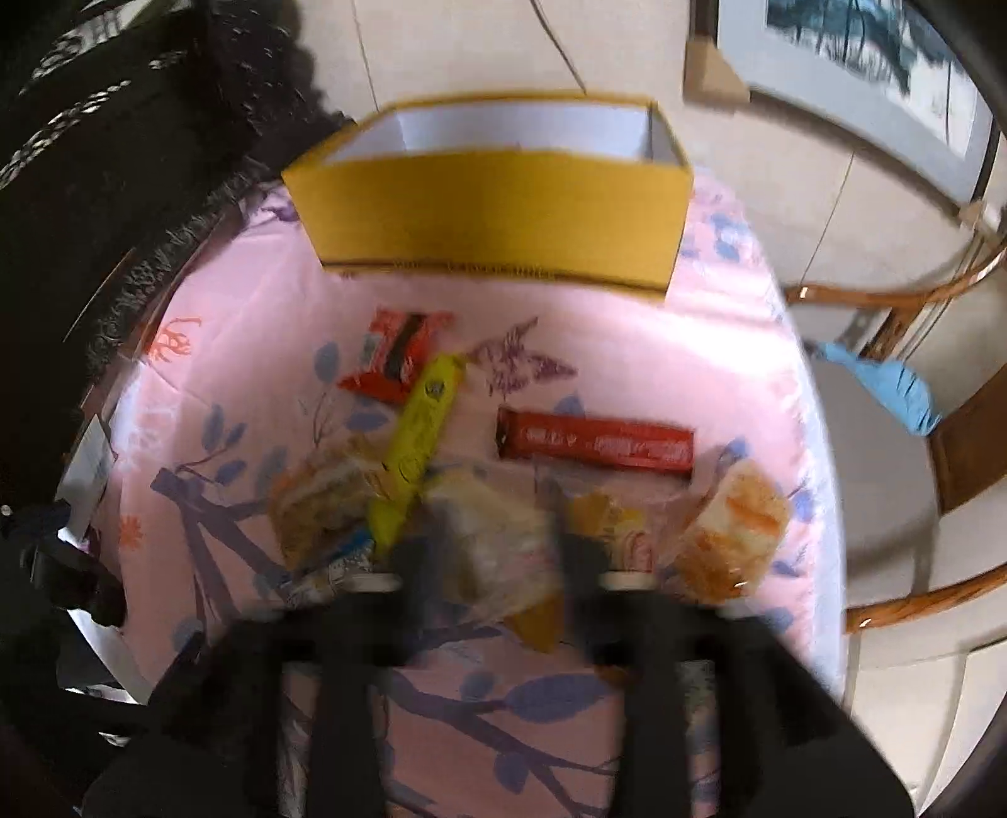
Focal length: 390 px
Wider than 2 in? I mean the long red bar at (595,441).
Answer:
no
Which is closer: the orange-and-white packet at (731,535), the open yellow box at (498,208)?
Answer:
the orange-and-white packet
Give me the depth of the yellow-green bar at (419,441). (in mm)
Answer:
about 220 mm
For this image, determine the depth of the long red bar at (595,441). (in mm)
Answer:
about 217 mm
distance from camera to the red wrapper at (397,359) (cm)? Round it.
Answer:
about 25 cm
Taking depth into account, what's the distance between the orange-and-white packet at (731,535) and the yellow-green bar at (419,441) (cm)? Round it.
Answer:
about 17 cm
